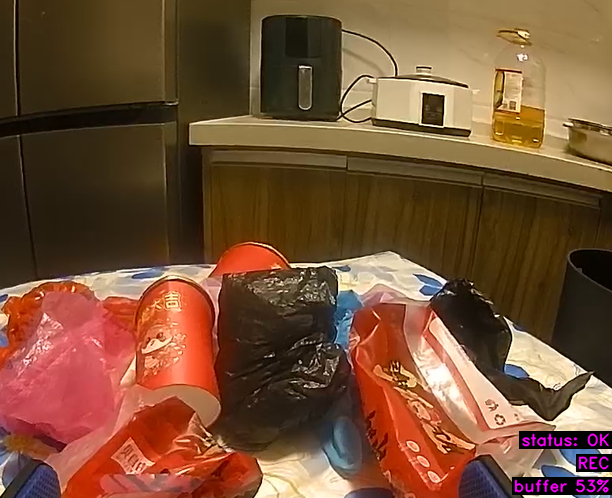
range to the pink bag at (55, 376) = 20 centimeters
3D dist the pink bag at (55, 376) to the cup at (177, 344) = 9 centimeters
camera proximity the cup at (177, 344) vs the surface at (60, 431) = the surface at (60, 431)
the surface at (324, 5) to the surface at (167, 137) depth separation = 50 centimeters
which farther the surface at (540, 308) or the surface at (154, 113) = the surface at (540, 308)
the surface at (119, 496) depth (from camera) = 16 centimeters
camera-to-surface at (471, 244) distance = 104 centimeters
